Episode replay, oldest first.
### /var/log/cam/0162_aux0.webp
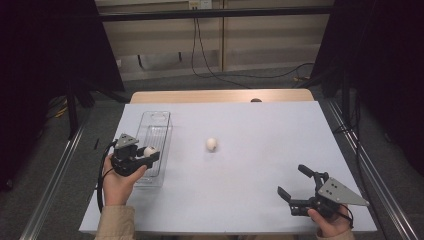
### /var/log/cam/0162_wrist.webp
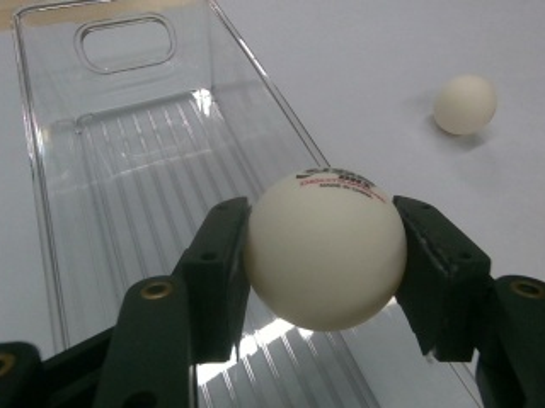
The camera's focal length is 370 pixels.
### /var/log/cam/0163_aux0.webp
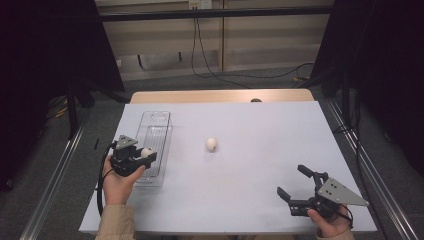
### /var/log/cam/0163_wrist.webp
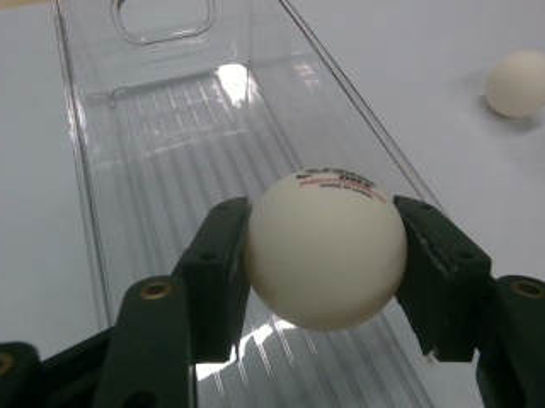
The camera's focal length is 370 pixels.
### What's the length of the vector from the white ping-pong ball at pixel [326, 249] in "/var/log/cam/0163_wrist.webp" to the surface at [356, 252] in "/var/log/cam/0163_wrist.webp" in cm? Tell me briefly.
roughly 0.6 cm

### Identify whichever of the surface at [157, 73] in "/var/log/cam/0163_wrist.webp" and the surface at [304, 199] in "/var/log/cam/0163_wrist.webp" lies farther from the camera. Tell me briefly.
The surface at [157, 73] in "/var/log/cam/0163_wrist.webp" sits farther back.

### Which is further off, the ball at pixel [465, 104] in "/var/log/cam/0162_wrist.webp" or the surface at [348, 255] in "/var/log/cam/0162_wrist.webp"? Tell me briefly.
Probably the ball at pixel [465, 104] in "/var/log/cam/0162_wrist.webp".

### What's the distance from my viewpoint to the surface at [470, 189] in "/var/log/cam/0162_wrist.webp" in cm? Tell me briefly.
It's 23.3 cm away.

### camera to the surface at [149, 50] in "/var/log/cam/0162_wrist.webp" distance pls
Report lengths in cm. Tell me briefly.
Approximately 25.9 cm.

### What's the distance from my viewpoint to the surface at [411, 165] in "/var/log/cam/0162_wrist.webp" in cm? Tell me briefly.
Its depth is about 24.2 cm.

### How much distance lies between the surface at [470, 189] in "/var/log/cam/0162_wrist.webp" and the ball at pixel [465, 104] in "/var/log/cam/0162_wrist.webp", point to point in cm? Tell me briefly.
approx 5.5 cm

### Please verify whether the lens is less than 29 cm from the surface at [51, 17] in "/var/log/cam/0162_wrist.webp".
yep

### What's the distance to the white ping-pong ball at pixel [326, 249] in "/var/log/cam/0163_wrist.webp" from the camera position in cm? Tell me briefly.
Its depth is about 6.7 cm.

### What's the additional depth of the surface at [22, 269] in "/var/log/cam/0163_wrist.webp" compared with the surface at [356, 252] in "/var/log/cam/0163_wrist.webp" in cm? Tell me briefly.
It's 11.4 cm deeper.

